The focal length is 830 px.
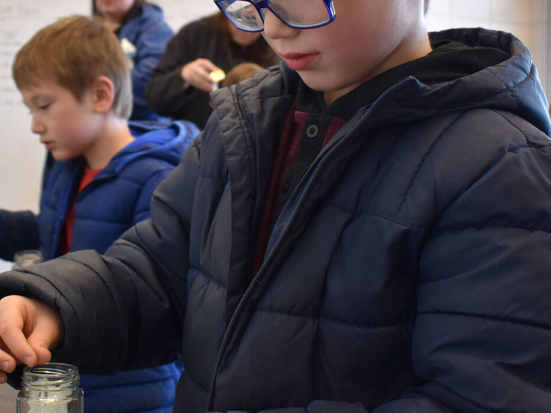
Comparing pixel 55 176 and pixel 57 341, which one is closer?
pixel 57 341

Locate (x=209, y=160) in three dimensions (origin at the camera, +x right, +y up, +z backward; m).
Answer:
(-0.08, 0.05, -0.96)

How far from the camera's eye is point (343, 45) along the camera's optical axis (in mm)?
819

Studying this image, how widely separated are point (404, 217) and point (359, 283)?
72 mm

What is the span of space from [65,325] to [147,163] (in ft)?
2.61

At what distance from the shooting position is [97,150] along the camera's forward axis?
1728 millimetres

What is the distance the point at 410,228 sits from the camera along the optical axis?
29.2 inches

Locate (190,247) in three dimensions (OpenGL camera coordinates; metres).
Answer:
(-0.10, -0.05, -0.96)

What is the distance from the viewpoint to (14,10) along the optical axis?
15.4 ft

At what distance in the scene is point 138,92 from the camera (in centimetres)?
321

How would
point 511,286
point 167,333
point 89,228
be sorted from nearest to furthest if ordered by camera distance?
point 511,286
point 167,333
point 89,228

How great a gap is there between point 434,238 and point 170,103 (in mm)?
2298

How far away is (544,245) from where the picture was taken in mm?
692

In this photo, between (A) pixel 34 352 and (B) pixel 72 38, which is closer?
(A) pixel 34 352

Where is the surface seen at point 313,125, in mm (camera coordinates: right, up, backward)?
(40, 88, -904)

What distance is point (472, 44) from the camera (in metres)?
0.94

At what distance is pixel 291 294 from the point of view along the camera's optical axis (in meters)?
0.78

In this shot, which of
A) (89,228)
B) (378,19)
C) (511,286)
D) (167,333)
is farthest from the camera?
(89,228)

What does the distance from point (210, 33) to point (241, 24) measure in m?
2.06

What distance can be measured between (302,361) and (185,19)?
487 cm

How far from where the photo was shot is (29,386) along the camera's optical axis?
2.21 ft

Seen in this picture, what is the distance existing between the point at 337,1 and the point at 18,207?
4.17 m

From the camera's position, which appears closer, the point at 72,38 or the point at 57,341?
the point at 57,341
